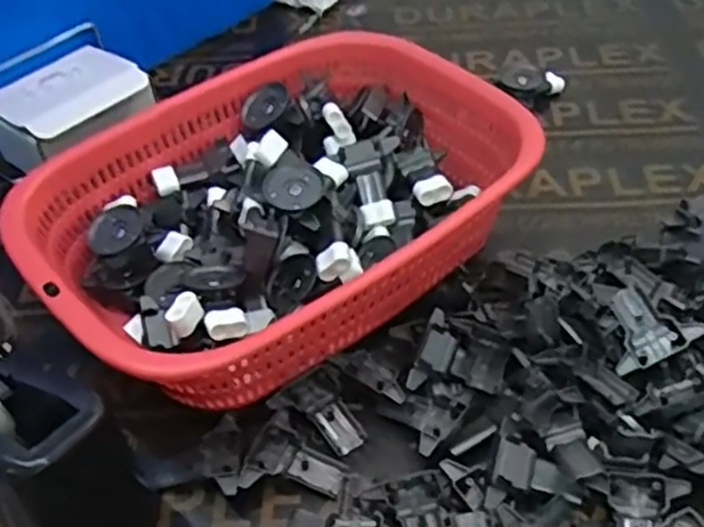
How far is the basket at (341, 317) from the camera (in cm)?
56.7
